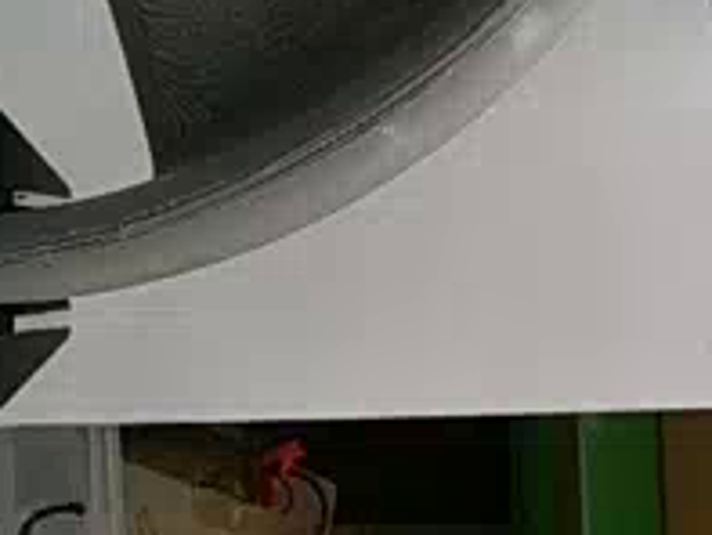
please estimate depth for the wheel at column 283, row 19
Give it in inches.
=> 5.5 in
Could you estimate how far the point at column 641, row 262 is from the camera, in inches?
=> 17.4 in
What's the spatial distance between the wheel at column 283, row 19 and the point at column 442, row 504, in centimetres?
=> 126.9 cm
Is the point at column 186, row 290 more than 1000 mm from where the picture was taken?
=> no
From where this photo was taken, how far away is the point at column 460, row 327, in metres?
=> 0.454 m
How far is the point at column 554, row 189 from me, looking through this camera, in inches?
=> 17.6 in
